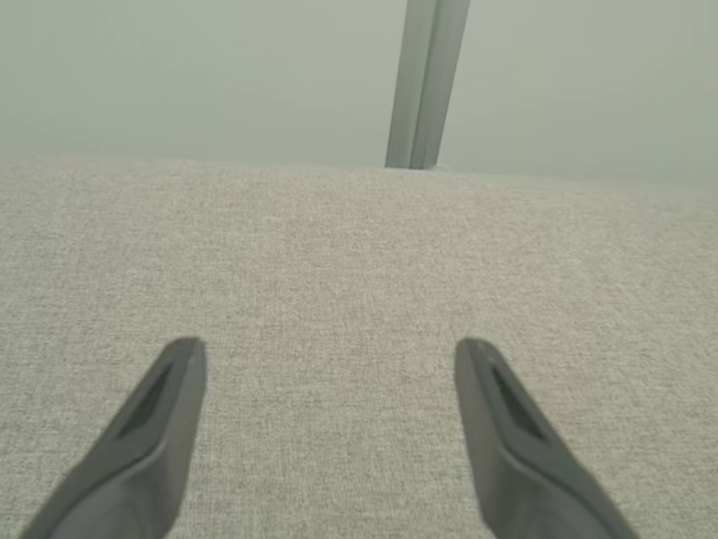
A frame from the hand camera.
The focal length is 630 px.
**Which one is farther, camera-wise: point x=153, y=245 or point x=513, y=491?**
point x=153, y=245

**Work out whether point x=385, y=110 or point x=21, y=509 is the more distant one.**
point x=385, y=110

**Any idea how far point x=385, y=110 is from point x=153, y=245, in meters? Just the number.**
0.50

